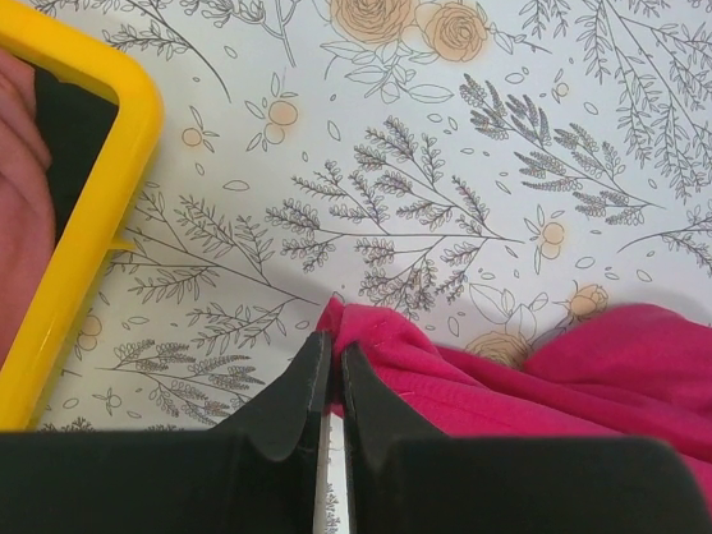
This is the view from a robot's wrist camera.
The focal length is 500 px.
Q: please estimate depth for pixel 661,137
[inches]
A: I'd say 9.7 inches.
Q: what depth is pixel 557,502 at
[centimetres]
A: Approximately 3.0 centimetres.
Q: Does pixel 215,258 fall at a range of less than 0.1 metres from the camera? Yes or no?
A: No
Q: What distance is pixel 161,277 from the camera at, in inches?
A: Its depth is about 8.9 inches.
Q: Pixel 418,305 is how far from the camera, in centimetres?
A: 23.7 centimetres, roughly.
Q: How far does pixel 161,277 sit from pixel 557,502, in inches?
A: ~8.7 inches
